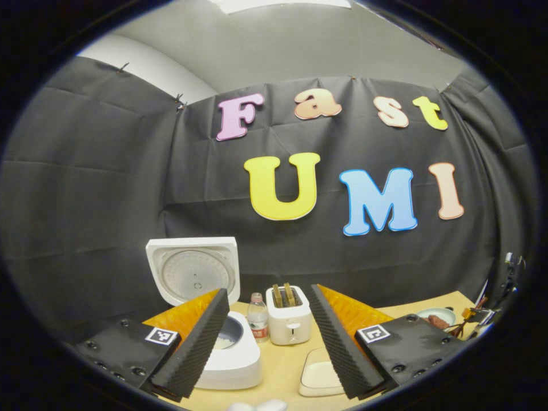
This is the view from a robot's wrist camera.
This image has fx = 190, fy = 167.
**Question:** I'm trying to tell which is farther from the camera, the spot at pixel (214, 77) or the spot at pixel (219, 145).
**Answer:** the spot at pixel (214, 77)

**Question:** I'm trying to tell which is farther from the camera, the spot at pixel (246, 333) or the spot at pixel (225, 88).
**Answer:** the spot at pixel (225, 88)

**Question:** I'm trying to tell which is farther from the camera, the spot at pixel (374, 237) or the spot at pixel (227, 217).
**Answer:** the spot at pixel (227, 217)

